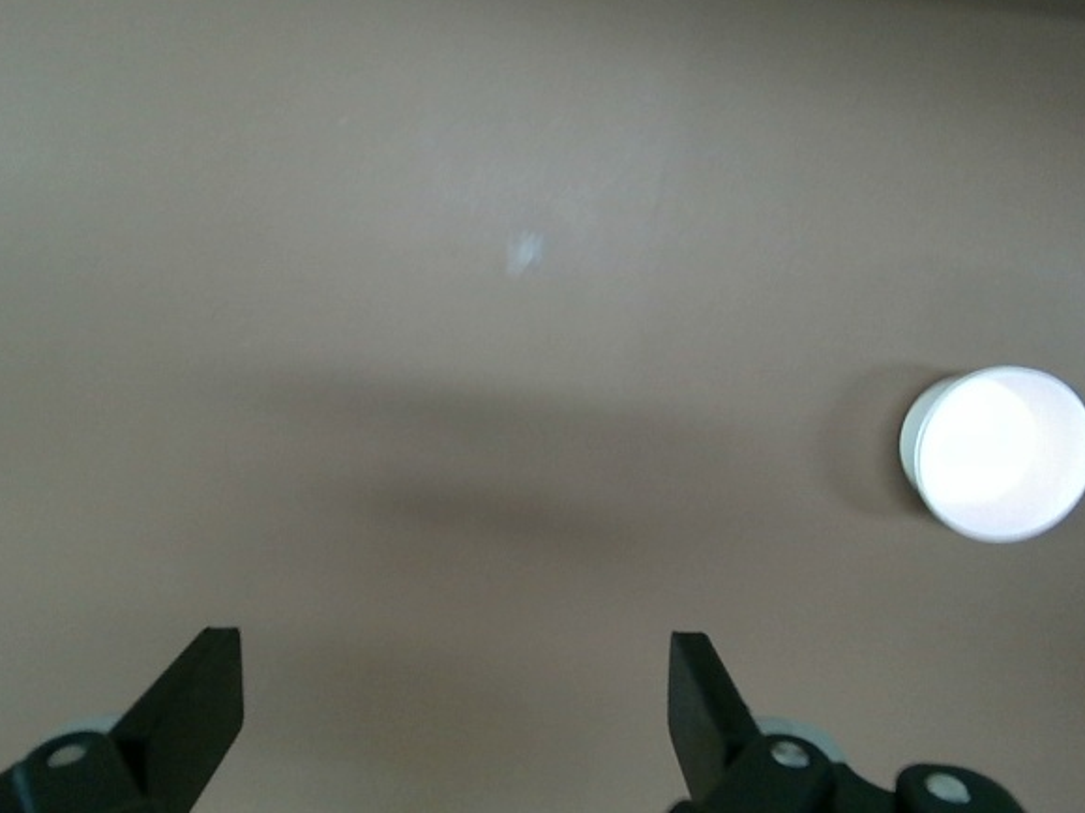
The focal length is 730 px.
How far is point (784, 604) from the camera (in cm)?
55.8
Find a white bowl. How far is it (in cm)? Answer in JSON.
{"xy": [995, 446], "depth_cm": 53.1}
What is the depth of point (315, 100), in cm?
51.5
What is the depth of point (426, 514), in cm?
55.4
